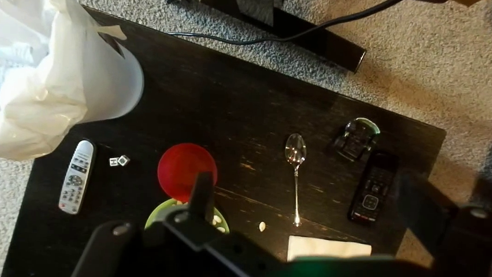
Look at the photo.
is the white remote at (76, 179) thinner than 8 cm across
Yes
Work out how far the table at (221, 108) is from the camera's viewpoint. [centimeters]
70.6 cm
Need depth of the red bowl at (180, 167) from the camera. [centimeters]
71.4 cm
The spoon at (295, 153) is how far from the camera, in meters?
0.696 m
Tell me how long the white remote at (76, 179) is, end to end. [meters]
0.170 m
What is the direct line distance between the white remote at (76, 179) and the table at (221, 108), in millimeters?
354 mm
